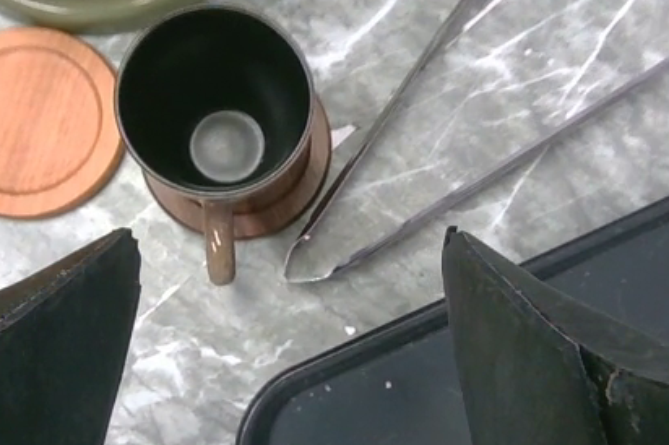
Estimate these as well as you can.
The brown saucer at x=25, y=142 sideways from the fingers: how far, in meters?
0.127m to the left
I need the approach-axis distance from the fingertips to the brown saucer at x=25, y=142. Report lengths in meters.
around 0.113m
